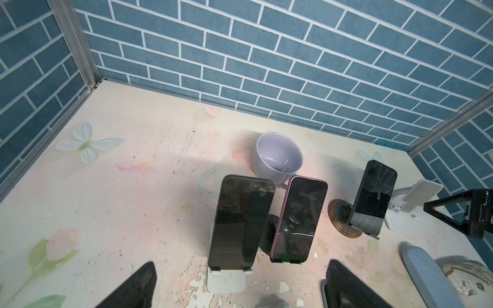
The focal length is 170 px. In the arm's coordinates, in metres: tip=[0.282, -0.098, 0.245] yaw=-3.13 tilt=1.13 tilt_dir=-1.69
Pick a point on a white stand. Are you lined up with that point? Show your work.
White stand: pixel (225, 280)
Spot straight below the gripper: (198, 295)
Offset right in the image: about 0.042 m
Offset up in the image: about 0.020 m
Image right, in the arm's axes = (cos(yaw), sin(yaw)) = (cos(-3.13), sin(-3.13)) = (-1.000, -0.012)
Image up, in the arm's axes = (-sin(yaw), cos(yaw)) = (0.012, -1.000)
Move = offset right * image right + offset up * image up = 0.042 * (-1.000, -0.012) + 0.020 * (0.012, -1.000) = (-0.042, -0.021) m
Target = tip + move = (0.282, -0.098) + (-0.042, -0.021) = (0.240, -0.119) m
Length of the move = sqrt((-0.042)^2 + (-0.021)^2) = 0.047 m
Lined up (within 0.02 m)? 0.047 >= 0.02, so no
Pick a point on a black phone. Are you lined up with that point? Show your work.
Black phone: pixel (245, 194)
Spot straight below the gripper: (198, 295)
Offset right in the image: about 0.033 m
Offset up in the image: about 0.094 m
Image right, in the arm's axes = (cos(yaw), sin(yaw)) = (cos(-3.13), sin(-3.13)) = (-1.000, -0.012)
Image up, in the arm's axes = (-sin(yaw), cos(yaw)) = (0.012, -1.000)
Move = offset right * image right + offset up * image up = 0.033 * (-1.000, -0.012) + 0.094 * (0.012, -1.000) = (-0.032, -0.094) m
Target = tip + move = (0.282, -0.098) + (-0.032, -0.094) = (0.250, -0.192) m
Length of the move = sqrt((-0.032)^2 + (-0.094)^2) = 0.099 m
Lined up (within 0.02 m)? 0.099 >= 0.02, so no
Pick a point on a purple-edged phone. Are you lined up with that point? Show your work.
Purple-edged phone: pixel (307, 190)
Spot straight below the gripper: (198, 295)
Offset right in the image: about 0.148 m
Offset up in the image: about 0.127 m
Image right, in the arm's axes = (cos(yaw), sin(yaw)) = (cos(-3.13), sin(-3.13)) = (-1.000, -0.012)
Image up, in the arm's axes = (-sin(yaw), cos(yaw)) = (0.012, -1.000)
Move = offset right * image right + offset up * image up = 0.148 * (-1.000, -0.012) + 0.127 * (0.012, -1.000) = (-0.146, -0.129) m
Target = tip + move = (0.282, -0.098) + (-0.146, -0.129) = (0.136, -0.227) m
Length of the move = sqrt((-0.146)^2 + (-0.129)^2) = 0.195 m
Lined up (within 0.02 m)? 0.195 >= 0.02, so no
